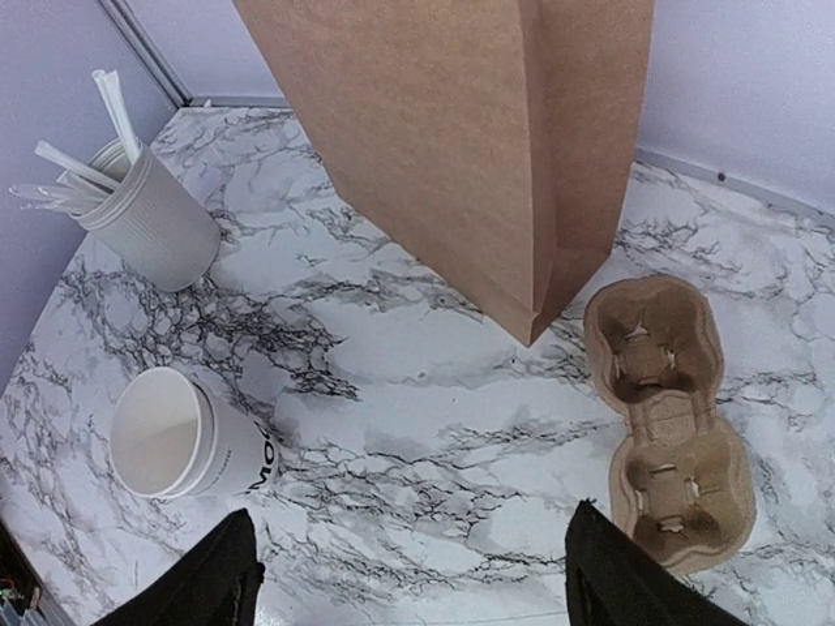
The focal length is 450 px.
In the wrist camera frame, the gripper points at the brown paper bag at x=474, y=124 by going up.
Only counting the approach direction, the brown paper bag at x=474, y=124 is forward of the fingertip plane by 5 in.
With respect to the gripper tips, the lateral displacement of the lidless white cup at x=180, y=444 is 7 in to the left.
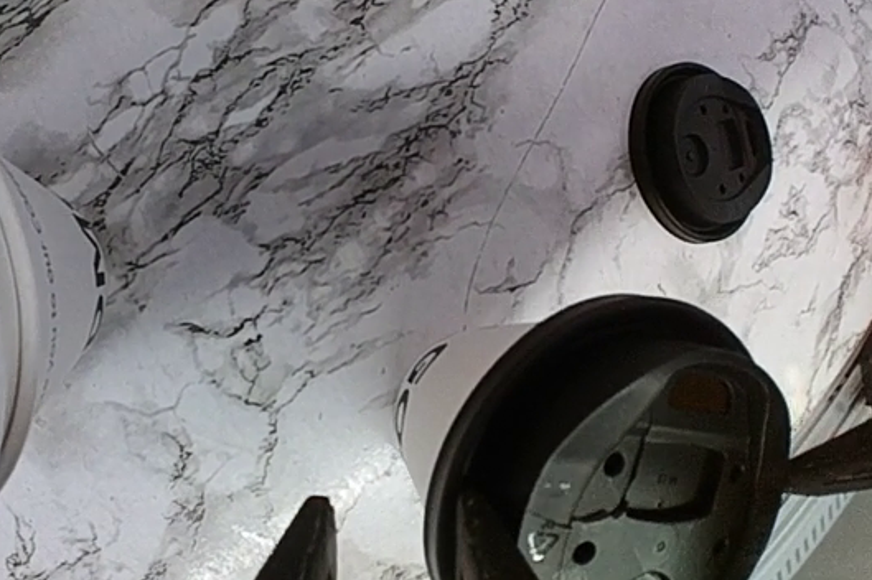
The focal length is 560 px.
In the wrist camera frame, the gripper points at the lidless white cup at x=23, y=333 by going up.
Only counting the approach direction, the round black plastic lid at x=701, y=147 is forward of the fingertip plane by 6 in.
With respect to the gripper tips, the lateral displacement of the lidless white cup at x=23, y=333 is 2 in to the left.
